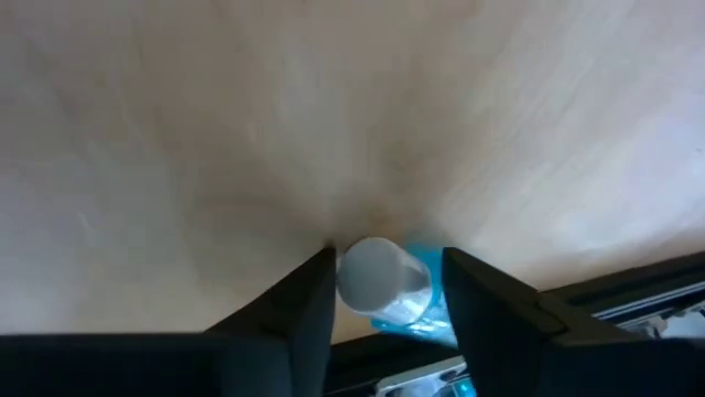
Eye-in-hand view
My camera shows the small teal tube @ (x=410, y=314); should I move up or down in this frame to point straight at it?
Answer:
Down.
